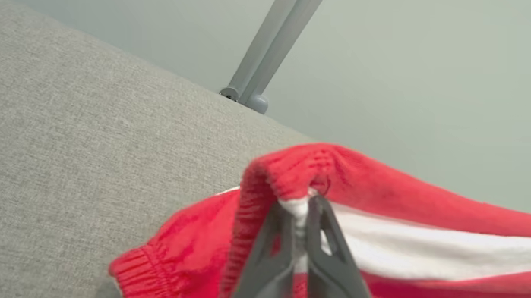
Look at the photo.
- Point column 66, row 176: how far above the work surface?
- 0 millimetres.
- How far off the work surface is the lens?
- 164 millimetres.
